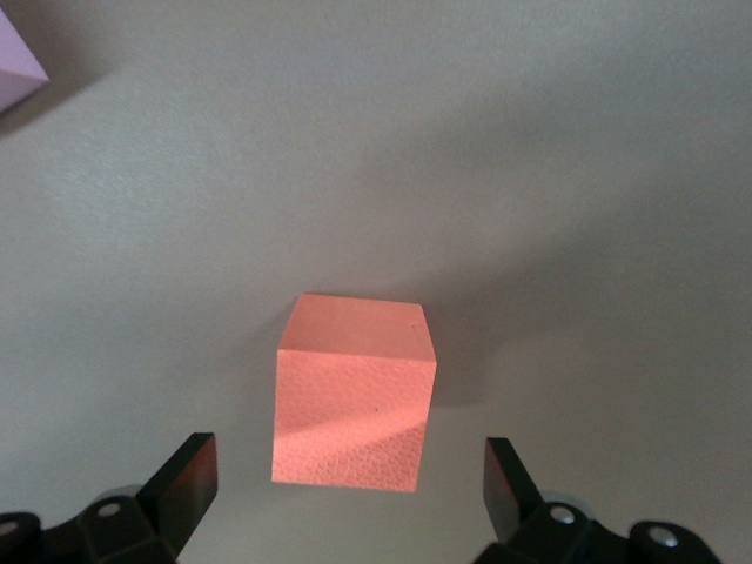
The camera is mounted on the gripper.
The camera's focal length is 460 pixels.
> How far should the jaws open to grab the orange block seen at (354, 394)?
Roughly 5.9 cm.
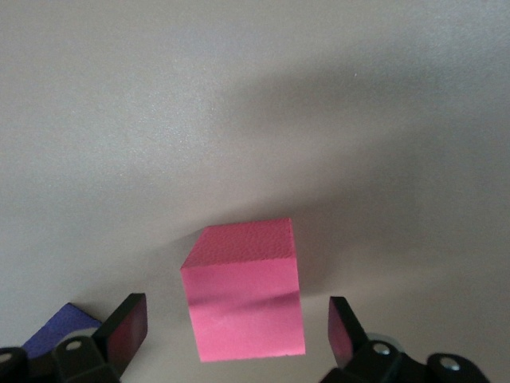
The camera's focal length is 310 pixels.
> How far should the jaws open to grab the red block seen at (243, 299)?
Roughly 6.0 cm.
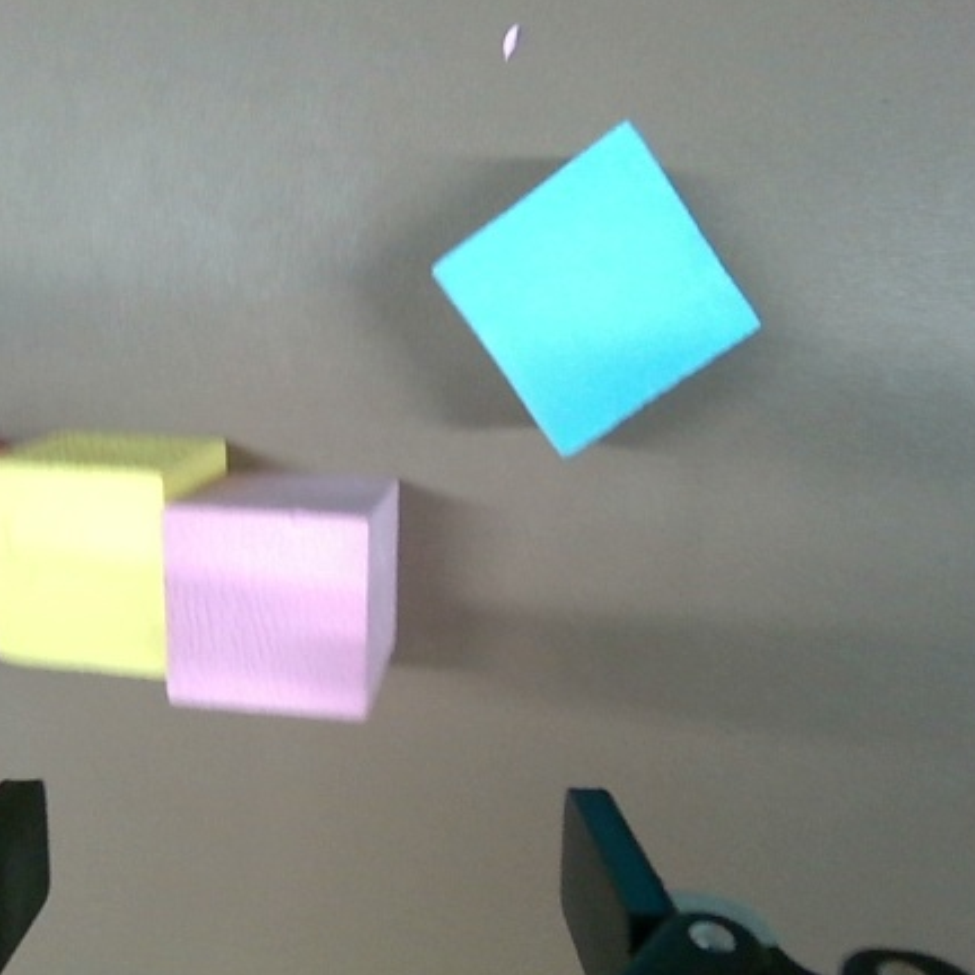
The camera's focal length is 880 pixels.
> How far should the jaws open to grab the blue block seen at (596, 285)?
Roughly 6.0 cm.
